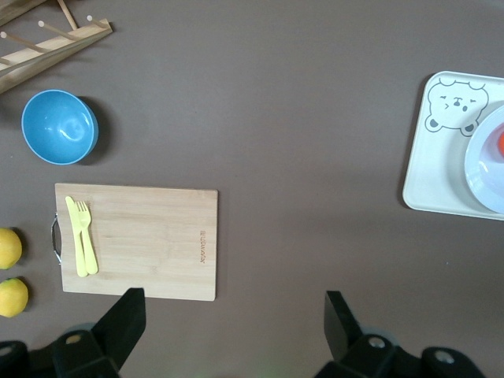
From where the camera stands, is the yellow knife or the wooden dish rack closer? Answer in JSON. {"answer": "wooden dish rack"}
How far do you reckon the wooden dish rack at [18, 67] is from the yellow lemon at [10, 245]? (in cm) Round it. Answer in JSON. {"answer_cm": 35}
